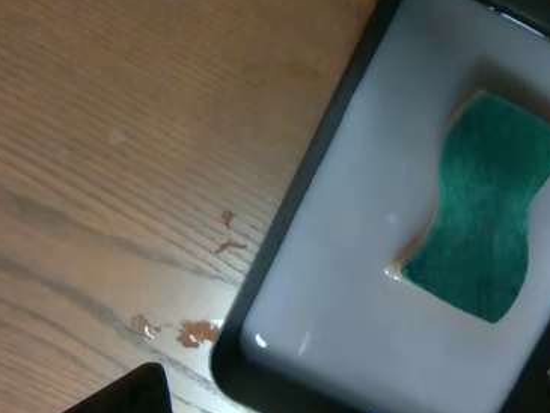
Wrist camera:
Question: camera distance: the spot at [449, 252] less than the spot at [296, 279]? Format: JSON
Answer: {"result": true}

Question: What's the distance to the spot at [246, 33] from the camera position? Answer in metres. Format: JSON
Answer: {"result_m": 0.294}

Question: How far back from the lens is the spot at [374, 142]? Answer in metres. Format: JSON
Answer: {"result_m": 0.286}

Question: Based on this photo, what's the distance between the spot at [296, 279] and the spot at [528, 312]? Answer in metres. Format: JSON
Answer: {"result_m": 0.146}

Question: What's the distance from my viewpoint to the spot at [271, 273]? Answer in metres. Format: JSON
Answer: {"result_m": 0.303}

Question: For this image, determine the depth of the spot at [82, 178]. Answer in metres. Format: JSON
Answer: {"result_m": 0.318}

Question: What distance separates the spot at [528, 312] from the camera? Answer in metres. Format: JSON
Answer: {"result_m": 0.282}

Question: How far are the spot at [374, 142] and the spot at [271, 273] from each other? Answer in metres. Format: JSON
Answer: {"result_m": 0.101}

